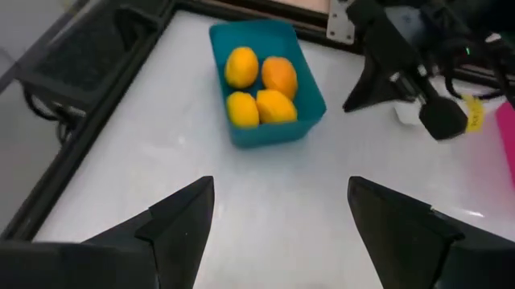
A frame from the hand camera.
fingers to the yellow lemon at (x=276, y=107) how far
Report lengths in inches. Return JSON.
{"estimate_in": 8.5}
